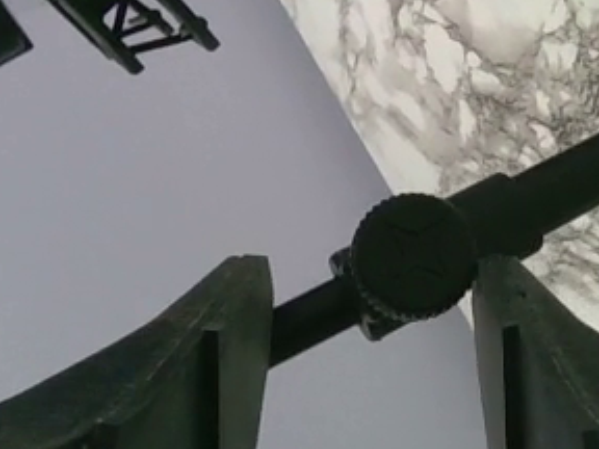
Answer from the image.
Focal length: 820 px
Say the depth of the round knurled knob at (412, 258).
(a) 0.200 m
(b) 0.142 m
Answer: (b) 0.142 m
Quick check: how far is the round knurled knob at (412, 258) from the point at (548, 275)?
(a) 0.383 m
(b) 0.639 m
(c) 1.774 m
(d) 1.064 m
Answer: (a) 0.383 m
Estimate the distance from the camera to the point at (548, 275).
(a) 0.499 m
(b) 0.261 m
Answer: (a) 0.499 m
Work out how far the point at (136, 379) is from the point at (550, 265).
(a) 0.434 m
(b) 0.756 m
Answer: (a) 0.434 m
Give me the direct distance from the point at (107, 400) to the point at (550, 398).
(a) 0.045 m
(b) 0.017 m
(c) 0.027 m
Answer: (a) 0.045 m
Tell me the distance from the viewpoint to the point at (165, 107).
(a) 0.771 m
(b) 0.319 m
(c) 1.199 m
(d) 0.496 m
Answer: (a) 0.771 m
